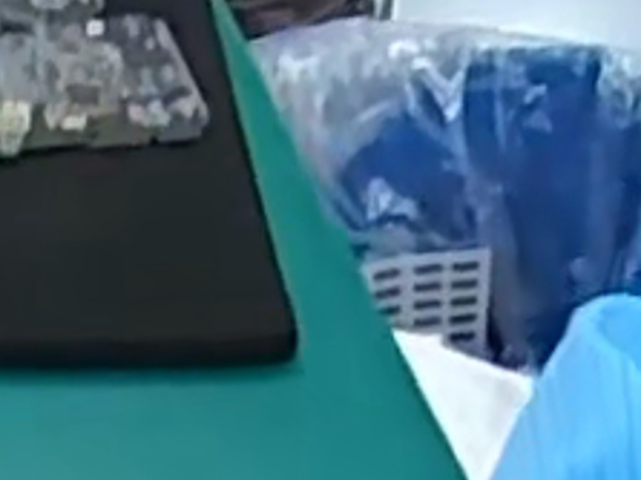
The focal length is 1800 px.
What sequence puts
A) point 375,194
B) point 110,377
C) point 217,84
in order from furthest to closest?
point 375,194 > point 217,84 > point 110,377

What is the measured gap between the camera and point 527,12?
2.62 meters

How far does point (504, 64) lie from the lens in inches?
34.41

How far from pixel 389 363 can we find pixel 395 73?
36.1 cm

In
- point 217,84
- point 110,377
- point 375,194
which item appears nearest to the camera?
point 110,377

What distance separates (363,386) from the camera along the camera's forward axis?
0.53m

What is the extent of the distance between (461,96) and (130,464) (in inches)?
15.68

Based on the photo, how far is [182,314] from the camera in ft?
1.69

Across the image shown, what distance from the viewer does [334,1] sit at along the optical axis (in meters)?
1.13

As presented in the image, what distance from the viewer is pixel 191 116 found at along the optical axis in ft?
1.88

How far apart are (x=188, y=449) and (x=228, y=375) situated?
0.03 metres

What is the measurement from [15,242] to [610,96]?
1.374 ft

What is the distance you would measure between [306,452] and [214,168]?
0.10 metres

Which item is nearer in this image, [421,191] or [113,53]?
[113,53]

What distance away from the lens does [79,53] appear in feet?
1.94

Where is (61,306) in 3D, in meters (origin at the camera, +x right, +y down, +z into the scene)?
(-0.073, 0.019, 0.511)

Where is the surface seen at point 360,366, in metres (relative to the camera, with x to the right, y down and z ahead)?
(0.011, 0.036, 0.529)

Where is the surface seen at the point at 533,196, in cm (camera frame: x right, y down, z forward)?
(10.3, -2.1, 90.2)

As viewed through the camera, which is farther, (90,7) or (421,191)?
(421,191)

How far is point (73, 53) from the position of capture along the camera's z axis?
0.59m

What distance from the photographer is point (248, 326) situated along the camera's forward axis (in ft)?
1.69

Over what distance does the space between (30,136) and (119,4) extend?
0.254 feet
